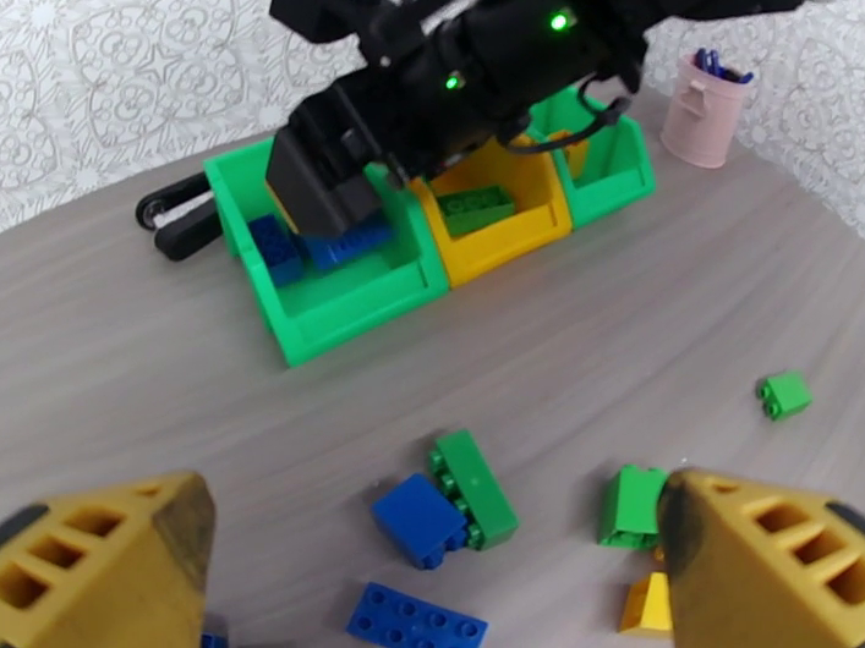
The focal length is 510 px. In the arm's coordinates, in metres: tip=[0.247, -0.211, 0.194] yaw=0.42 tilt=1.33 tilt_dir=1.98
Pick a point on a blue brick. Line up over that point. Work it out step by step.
Blue brick: pixel (420, 520)
Spot straight below the gripper: (416, 622)
Error right in the picture ~ 0.001 m
Error up in the picture ~ 0.054 m
Picture right, in the arm's axes = (cos(yaw), sin(yaw)) = (cos(0.42), sin(0.42)) = (0.913, 0.408)
Picture up, in the arm's axes = (-sin(yaw), cos(yaw)) = (-0.408, 0.913)
Move = error right * picture right + error up * picture up = 0.001 * (0.913, 0.408) + 0.054 * (-0.408, 0.913) = (-0.021, 0.050) m
New position = tip + move = (0.247, -0.211) + (-0.021, 0.050) = (0.226, -0.161) m
Distance to move = sqrt((-0.021)**2 + 0.050**2) = 0.054 m
Lined up before the move (within 0.02 m)? 0.054 >= 0.02, so no
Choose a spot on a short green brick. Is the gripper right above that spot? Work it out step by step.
Short green brick: pixel (783, 393)
Spot straight below the gripper: (416, 622)
Error right in the picture ~ 0.270 m
Error up in the picture ~ 0.121 m
Picture right, in the arm's axes = (cos(yaw), sin(yaw)) = (cos(0.42), sin(0.42)) = (0.913, 0.408)
Picture up, in the arm's axes = (-sin(yaw), cos(yaw)) = (-0.408, 0.913)
Move = error right * picture right + error up * picture up = 0.270 * (0.913, 0.408) + 0.121 * (-0.408, 0.913) = (0.197, 0.221) m
New position = tip + move = (0.247, -0.211) + (0.197, 0.221) = (0.444, 0.010) m
Distance to move = sqrt(0.197**2 + 0.221**2) = 0.296 m
Lined up (within 0.02 m)? 0.296 >= 0.02, so no
